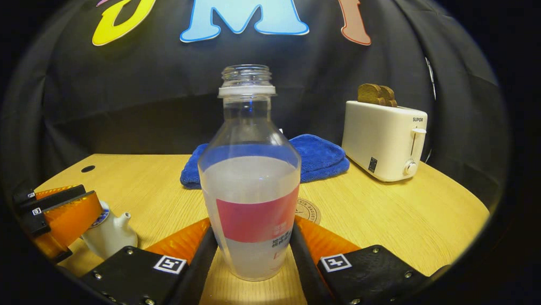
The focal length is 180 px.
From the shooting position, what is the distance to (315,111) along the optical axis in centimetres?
44.4

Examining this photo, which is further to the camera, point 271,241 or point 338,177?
point 338,177

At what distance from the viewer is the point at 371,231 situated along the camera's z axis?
173 mm

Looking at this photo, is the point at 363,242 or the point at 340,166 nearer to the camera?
the point at 363,242

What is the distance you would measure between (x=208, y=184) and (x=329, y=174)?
28.2cm

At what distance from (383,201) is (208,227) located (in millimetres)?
271

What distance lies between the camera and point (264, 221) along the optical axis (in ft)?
0.286

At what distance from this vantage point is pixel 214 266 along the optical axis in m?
0.132

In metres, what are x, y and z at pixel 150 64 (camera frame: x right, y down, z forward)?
(-0.321, -0.273, 0.313)

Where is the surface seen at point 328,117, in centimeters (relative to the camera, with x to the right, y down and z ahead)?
(17.0, -11.0, 45.9)

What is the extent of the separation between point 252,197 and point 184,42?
47.1 centimetres

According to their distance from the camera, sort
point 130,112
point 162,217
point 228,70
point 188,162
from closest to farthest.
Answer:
point 228,70
point 162,217
point 188,162
point 130,112

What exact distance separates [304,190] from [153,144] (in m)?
0.435

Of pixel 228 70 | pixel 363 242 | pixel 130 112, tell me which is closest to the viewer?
pixel 228 70

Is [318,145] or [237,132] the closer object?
[237,132]

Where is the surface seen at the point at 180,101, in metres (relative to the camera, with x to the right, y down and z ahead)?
(-0.230, -0.150, 0.375)

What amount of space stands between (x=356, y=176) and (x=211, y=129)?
0.375 m

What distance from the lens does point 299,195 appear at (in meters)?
0.273

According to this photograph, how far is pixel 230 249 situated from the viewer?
9.9 cm

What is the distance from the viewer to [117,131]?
371 mm

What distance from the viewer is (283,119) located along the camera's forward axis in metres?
0.440

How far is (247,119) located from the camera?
0.292ft

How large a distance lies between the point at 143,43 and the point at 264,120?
517 mm
